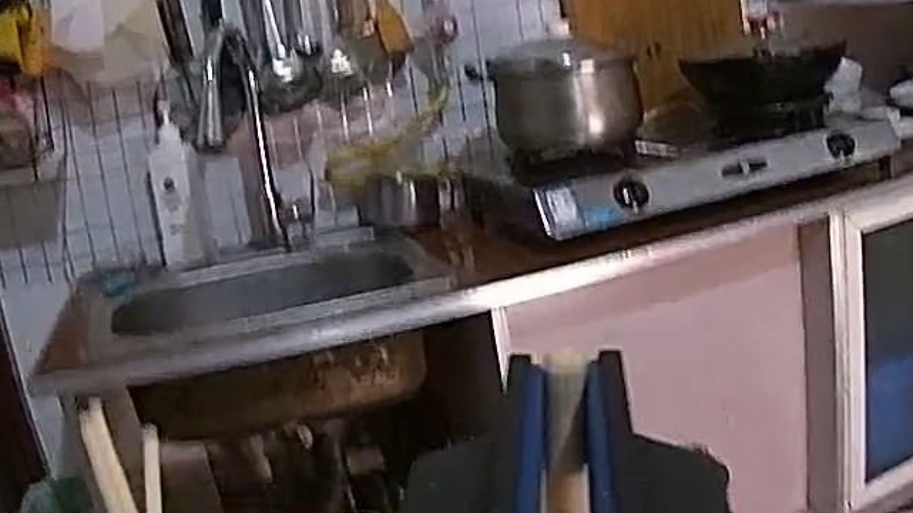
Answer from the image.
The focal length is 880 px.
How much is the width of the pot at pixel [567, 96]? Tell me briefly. Somewhere near 0.23 metres.
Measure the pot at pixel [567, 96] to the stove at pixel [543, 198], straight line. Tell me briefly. My estimate is 0.20 metres.
